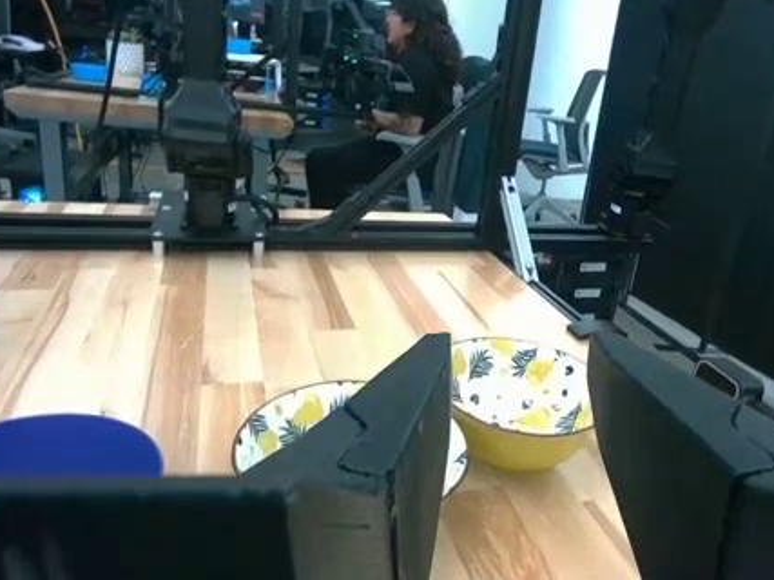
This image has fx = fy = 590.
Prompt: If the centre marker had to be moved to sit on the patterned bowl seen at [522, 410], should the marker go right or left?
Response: Right.

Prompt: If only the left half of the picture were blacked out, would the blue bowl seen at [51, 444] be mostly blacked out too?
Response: Yes.

